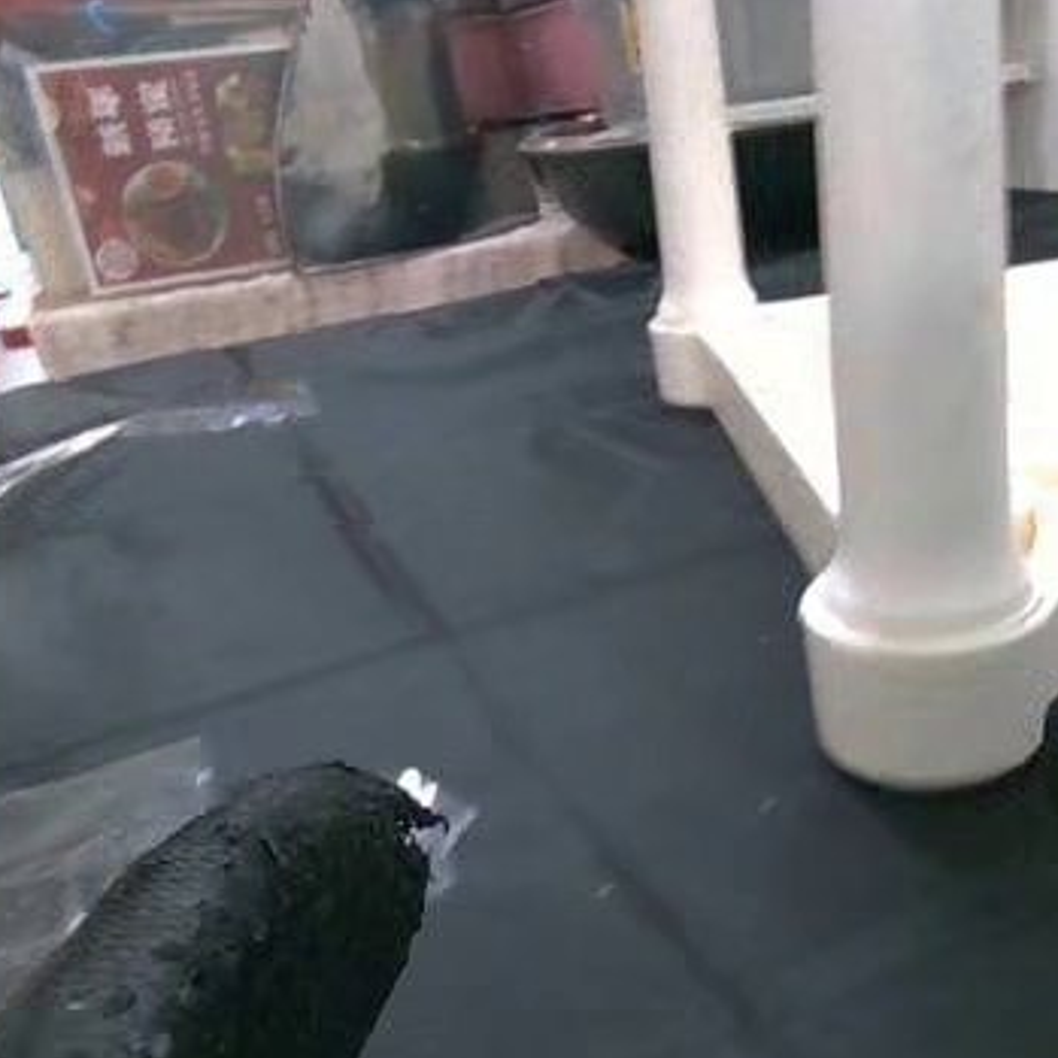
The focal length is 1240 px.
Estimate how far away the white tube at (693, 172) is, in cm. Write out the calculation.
Physical size ≈ 3.4 cm
Edge pixels: (653, 175), (731, 170)
Apparent size = √((731 − 653)² + (175 − 170)²) = 78 px
Depth = focal length × physical size ÷ apparent size = 1240 × 3.4 ÷ 78 = 54.1 cm
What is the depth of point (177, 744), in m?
0.33
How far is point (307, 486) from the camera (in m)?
0.51
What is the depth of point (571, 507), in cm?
45.5
